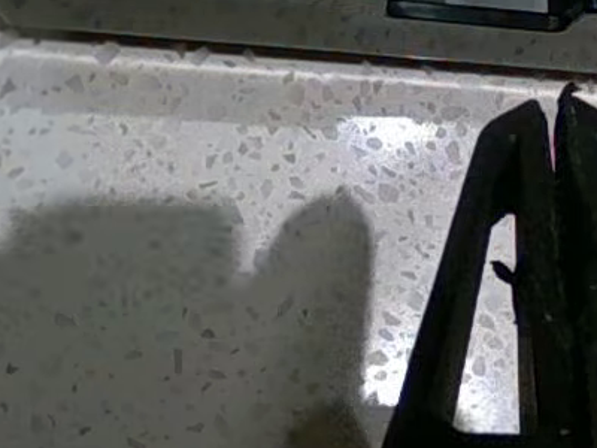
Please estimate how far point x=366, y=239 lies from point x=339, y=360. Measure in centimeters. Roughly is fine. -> Measured point to point, point x=366, y=239 and point x=339, y=360 are 3 centimeters apart.
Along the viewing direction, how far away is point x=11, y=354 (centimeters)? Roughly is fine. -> From the viewpoint of this photo, point x=11, y=354 is 24 centimeters away.
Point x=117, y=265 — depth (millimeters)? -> Point x=117, y=265 lies at roughly 243 millimeters from the camera.
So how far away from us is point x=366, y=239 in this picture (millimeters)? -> Point x=366, y=239 has a depth from the camera of 245 millimeters.
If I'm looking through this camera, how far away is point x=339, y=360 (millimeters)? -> The distance from the camera to point x=339, y=360 is 240 millimeters.
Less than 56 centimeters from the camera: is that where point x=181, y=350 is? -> yes
